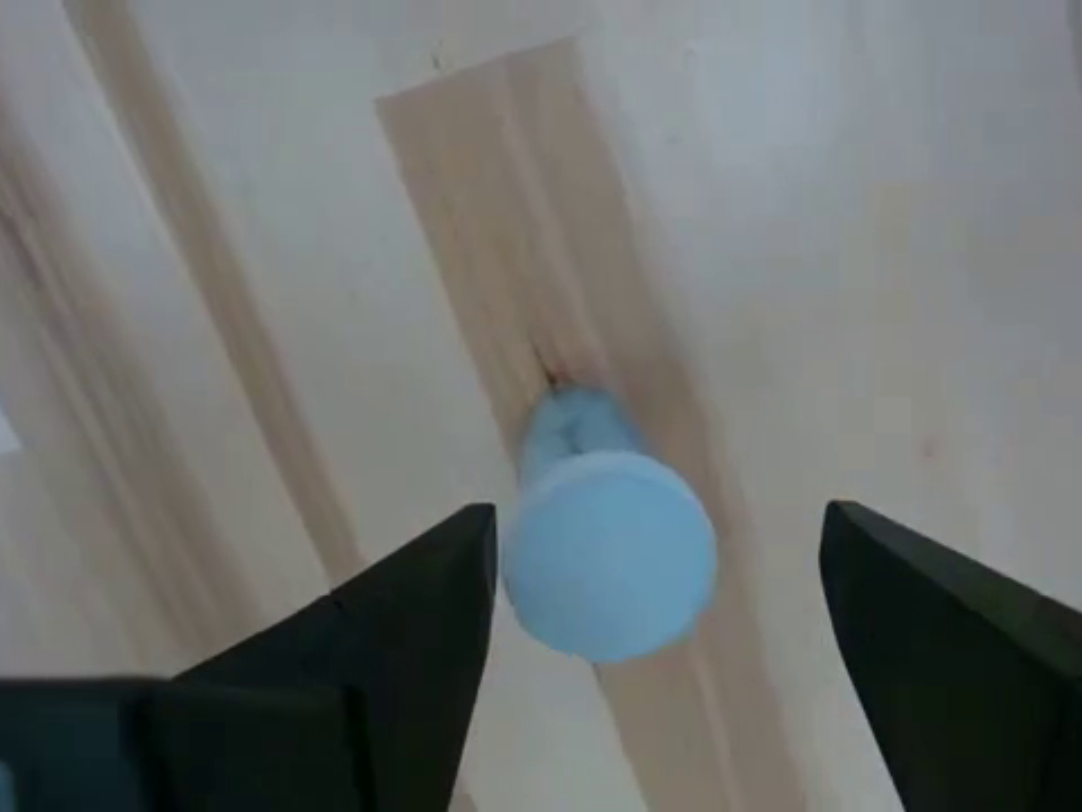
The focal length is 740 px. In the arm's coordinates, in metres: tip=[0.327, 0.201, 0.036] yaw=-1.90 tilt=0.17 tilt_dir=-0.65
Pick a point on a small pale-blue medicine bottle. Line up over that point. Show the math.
Small pale-blue medicine bottle: at (609, 553)
Where the gripper would land: (663, 537)
Offset right in the image ≈ -0.009 m
Offset up in the image ≈ 0.004 m
Image right, in the arm's axes = (cos(yaw), sin(yaw)) = (cos(-1.90), sin(-1.90)) = (-0.323, -0.946)
Image up, in the arm's axes = (-sin(yaw), cos(yaw)) = (0.946, -0.323)
Move = offset right · image right + offset up · image up = -0.009 · (-0.323, -0.946) + 0.004 · (0.946, -0.323) = (0.007, 0.007) m
New position = tip + move = (0.327, 0.201) + (0.007, 0.007) = (0.334, 0.208) m
Length of the move = √(0.007² + 0.007²) = 0.010 m
Lined up to begin with (within 0.02 m)? 0.010 < 0.02, so yes
